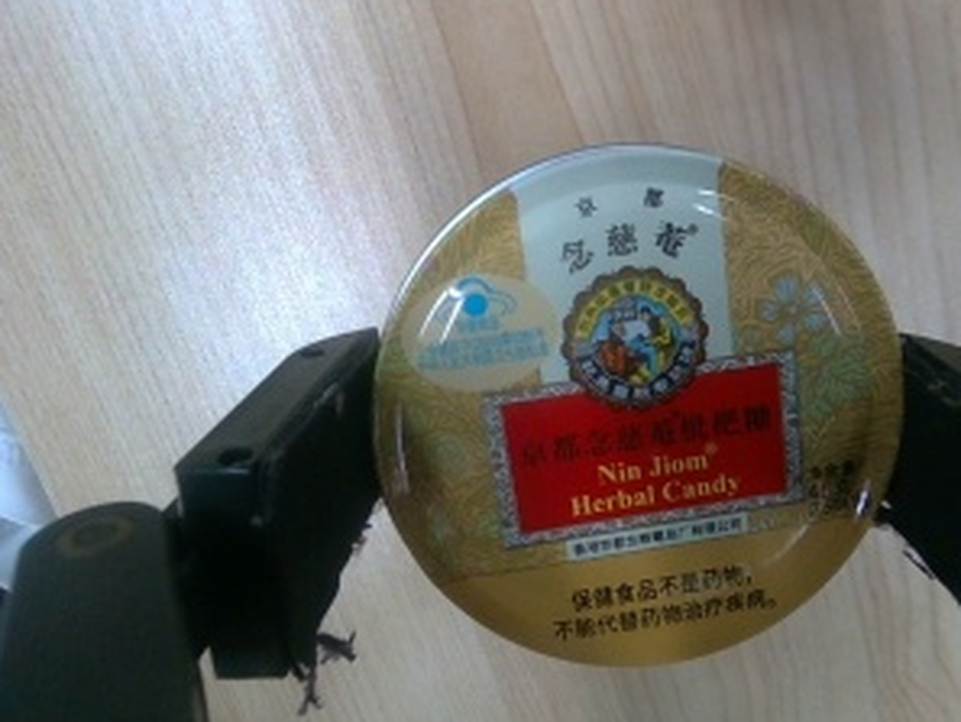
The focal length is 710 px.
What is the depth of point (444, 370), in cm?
8.1
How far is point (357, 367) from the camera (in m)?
0.086
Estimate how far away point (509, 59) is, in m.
0.150
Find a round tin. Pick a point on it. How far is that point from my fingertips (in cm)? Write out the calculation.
Where the fingertips would meet: pixel (614, 386), depth ~ 11.2 cm
Round tin: pixel (639, 393), depth ~ 8.2 cm
Ahead = object depth - fingertip depth = 8.2 - 11.2 = -3.0 cm
Right of the fingertips ~ 0.0 cm
Down from the fingertips ~ -0.1 cm
Distance = sqrt(ahead**2 + right**2 + down**2) = sqrt((-3.0)**2 + 0.0**2 + (-0.1)**2) = 3.0 cm
